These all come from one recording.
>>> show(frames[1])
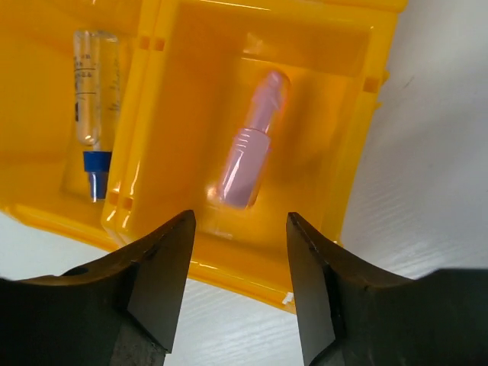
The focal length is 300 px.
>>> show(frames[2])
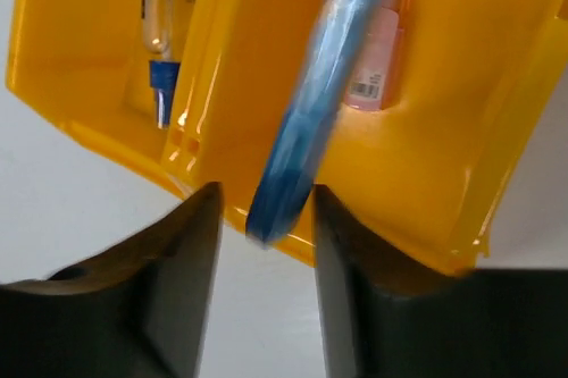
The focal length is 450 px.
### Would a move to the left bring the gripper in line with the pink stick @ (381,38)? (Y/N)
N

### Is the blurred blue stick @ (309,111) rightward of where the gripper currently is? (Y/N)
Y

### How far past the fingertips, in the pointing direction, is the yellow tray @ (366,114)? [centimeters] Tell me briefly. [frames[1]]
Something like 3.7 cm.

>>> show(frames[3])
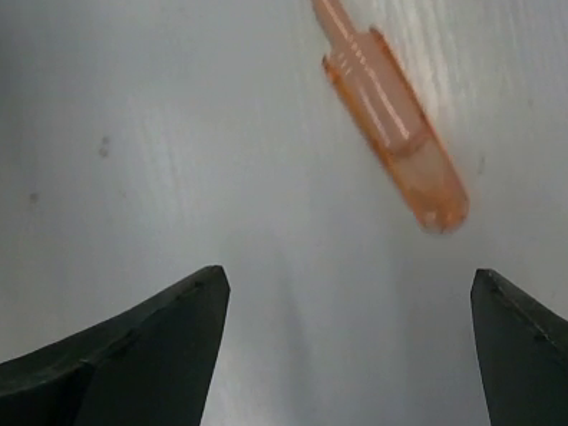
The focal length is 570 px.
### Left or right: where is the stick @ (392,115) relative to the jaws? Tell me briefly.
Right, no doubt.

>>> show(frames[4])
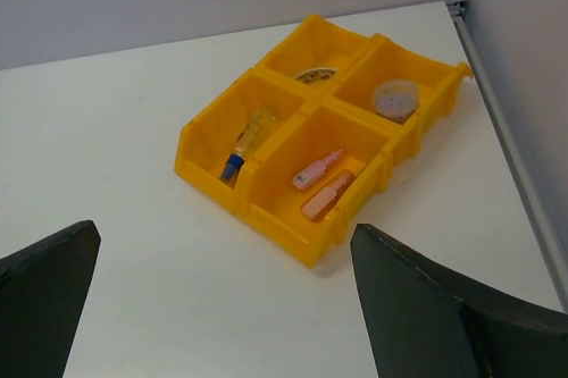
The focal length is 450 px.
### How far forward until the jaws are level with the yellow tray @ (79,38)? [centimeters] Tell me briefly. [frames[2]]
Estimated 12.2 cm.

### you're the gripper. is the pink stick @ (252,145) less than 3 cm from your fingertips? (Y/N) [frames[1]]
N

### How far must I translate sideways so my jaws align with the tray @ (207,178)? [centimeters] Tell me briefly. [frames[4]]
Roughly 3.8 cm to the left.

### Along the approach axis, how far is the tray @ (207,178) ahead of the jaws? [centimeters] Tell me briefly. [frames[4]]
Approximately 28.6 cm.

